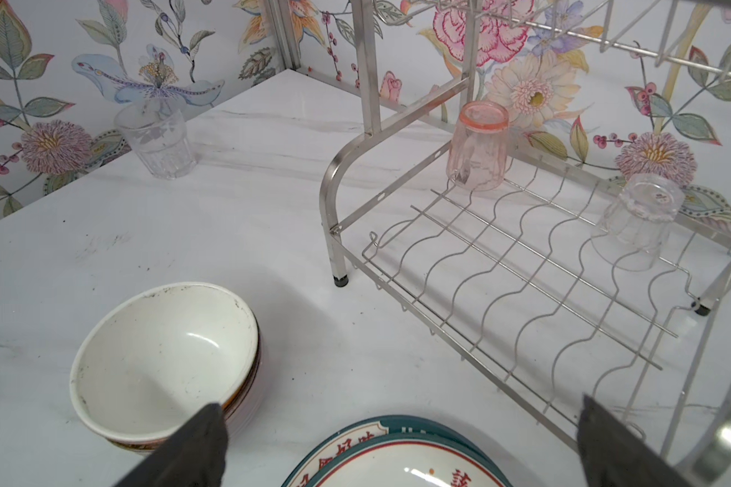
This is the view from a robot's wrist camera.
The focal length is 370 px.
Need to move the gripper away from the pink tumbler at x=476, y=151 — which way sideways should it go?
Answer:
Left.
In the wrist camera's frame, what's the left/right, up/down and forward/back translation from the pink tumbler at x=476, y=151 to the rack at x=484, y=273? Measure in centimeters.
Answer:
Right by 1.2 centimetres; down by 13.0 centimetres; forward by 1.4 centimetres.
